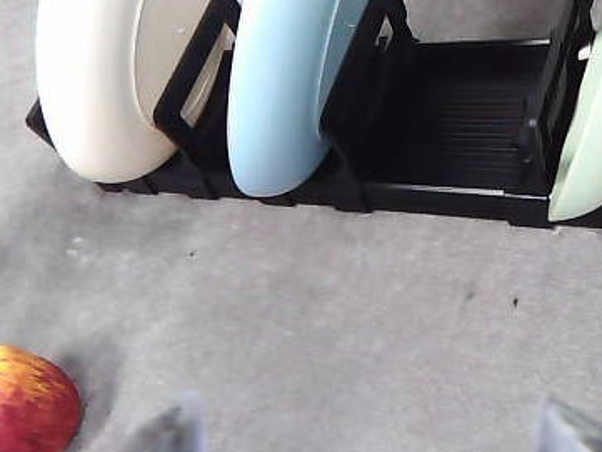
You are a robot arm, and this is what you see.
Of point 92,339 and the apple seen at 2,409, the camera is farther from point 92,339.
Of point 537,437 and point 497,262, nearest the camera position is point 537,437.
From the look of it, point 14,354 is 43.5 cm from the camera.
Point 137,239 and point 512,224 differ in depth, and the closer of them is point 512,224.
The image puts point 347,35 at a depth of 39.2 cm.
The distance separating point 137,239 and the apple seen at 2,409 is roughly 15.3 cm.
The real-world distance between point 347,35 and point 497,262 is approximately 14.0 cm.
